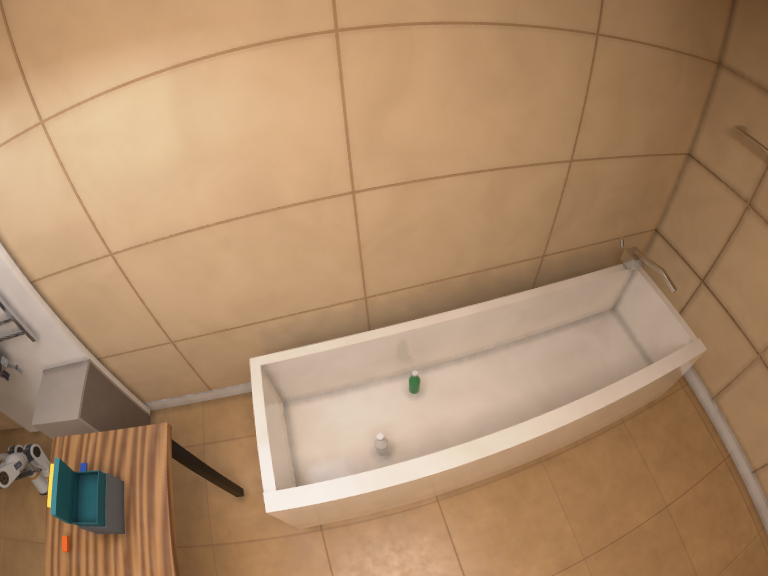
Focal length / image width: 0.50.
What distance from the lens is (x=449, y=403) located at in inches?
75.07

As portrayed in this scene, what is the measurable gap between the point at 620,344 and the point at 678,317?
444 mm

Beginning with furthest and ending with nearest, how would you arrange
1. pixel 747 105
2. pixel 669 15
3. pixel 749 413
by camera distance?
pixel 749 413
pixel 747 105
pixel 669 15

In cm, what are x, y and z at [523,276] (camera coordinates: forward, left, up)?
(206.5, -78.6, 6.5)

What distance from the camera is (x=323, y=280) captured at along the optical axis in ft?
5.508

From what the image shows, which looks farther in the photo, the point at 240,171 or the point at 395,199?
the point at 395,199

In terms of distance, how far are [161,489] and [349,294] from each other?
116.6cm

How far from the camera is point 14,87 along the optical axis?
67.8 cm

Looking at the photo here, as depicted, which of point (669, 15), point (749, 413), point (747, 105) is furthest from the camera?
point (749, 413)

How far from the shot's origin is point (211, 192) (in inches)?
48.03

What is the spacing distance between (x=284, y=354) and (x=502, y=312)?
1084 mm

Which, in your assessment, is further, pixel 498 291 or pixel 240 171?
pixel 498 291

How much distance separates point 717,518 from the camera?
4.410 feet

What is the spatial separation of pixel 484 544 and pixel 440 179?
1693 mm

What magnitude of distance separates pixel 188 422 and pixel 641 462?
2.686 m

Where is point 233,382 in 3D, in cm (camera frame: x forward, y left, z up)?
(206.6, 87.5, -54.9)

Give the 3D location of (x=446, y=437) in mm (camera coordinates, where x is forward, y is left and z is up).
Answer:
(1781, -309, -739)

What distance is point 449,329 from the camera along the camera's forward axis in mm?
1848

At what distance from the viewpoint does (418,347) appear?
1.890 meters

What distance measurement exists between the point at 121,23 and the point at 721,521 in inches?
138.28

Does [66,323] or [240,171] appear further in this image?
[66,323]

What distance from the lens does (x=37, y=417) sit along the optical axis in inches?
50.46

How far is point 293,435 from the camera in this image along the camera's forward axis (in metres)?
1.816
